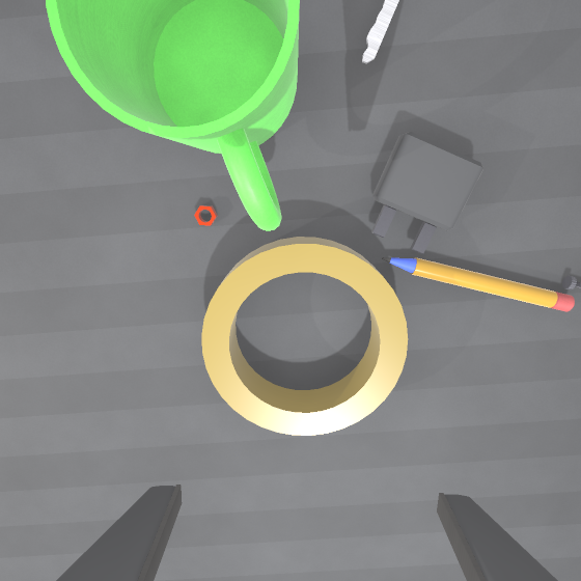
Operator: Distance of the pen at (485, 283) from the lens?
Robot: 0.215 m.
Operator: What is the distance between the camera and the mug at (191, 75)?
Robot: 0.195 m.
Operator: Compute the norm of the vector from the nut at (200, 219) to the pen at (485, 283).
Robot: 0.150 m.
